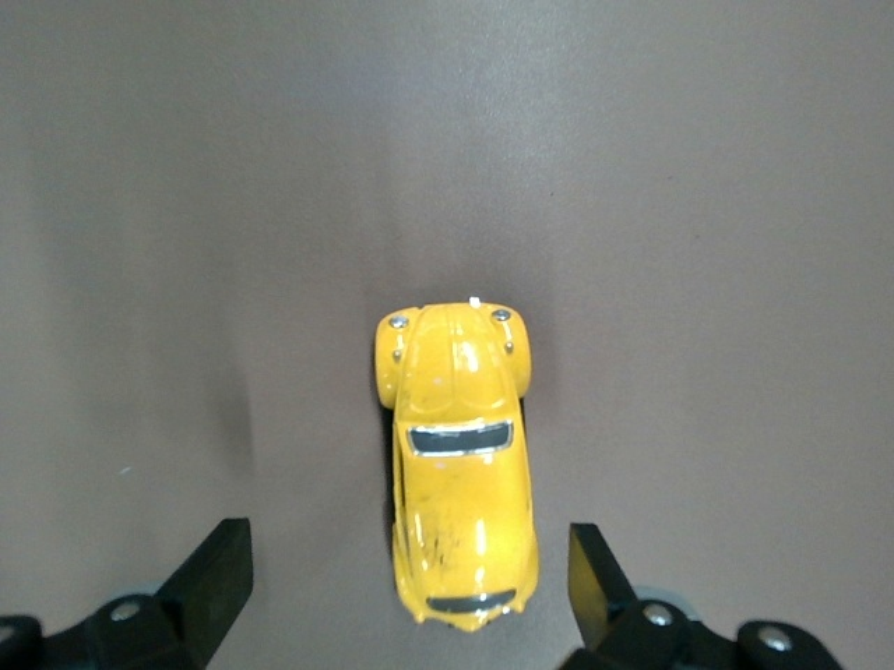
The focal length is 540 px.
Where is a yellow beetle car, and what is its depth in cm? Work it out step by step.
Pixel: (451, 362)
Endpoints: (447, 304), (477, 628)
Size in pixels = sqrt((477 - 447)^2 + (628 - 304)^2) = 325 px
True size: about 9.5 cm
Distance from the camera = focal length * true size / size in pixels = 540 * 9.5 / 325 = 15.8 cm
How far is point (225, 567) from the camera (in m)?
0.13
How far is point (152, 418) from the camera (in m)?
0.18
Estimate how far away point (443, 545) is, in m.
0.15
